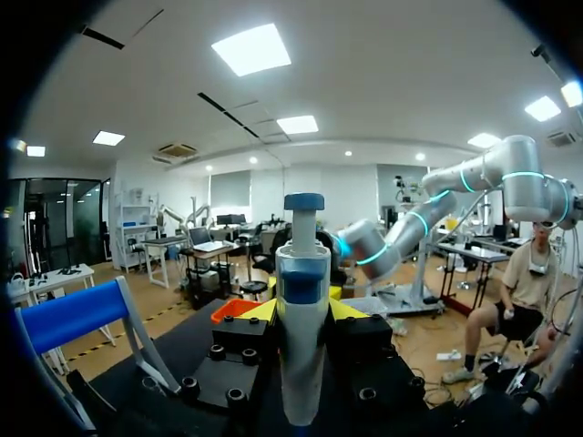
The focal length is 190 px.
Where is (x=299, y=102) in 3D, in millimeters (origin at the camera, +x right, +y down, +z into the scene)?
(-18, -1683, 2205)

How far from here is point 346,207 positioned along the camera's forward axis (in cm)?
511.9

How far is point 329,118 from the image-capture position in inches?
106.12

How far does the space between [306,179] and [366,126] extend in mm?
2655

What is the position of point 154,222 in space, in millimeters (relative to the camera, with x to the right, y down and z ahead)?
(-3739, -132, 3921)

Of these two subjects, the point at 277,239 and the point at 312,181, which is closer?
the point at 277,239

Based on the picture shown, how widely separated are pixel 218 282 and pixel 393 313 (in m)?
2.368

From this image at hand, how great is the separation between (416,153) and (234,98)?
3.845 m

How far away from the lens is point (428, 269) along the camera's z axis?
127.78 inches

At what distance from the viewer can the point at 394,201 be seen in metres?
4.881

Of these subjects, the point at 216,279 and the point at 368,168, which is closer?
the point at 216,279

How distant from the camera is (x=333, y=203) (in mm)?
5181

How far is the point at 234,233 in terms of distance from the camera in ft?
17.427

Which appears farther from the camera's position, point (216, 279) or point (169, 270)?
point (169, 270)

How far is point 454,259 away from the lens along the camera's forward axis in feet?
6.162

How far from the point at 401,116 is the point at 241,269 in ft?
13.144

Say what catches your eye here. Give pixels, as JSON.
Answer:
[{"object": "pipette", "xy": [302, 310]}]

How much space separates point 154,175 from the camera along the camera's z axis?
3.935m
